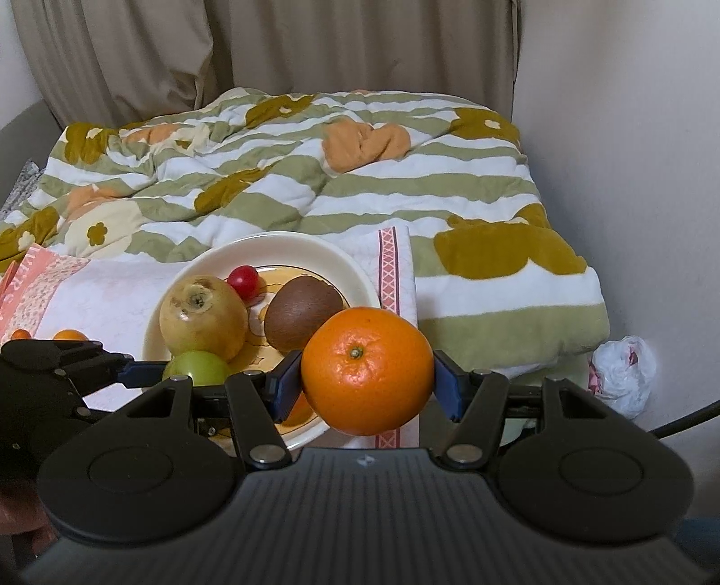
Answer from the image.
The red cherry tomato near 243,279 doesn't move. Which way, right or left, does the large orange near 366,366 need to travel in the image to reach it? Left.
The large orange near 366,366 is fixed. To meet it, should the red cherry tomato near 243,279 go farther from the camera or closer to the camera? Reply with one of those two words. Closer.
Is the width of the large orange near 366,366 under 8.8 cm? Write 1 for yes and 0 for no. 1
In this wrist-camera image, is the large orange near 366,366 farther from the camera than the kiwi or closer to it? Closer.
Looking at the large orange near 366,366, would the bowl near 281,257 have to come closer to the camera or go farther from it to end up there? Closer.
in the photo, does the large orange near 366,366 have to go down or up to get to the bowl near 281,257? Up.
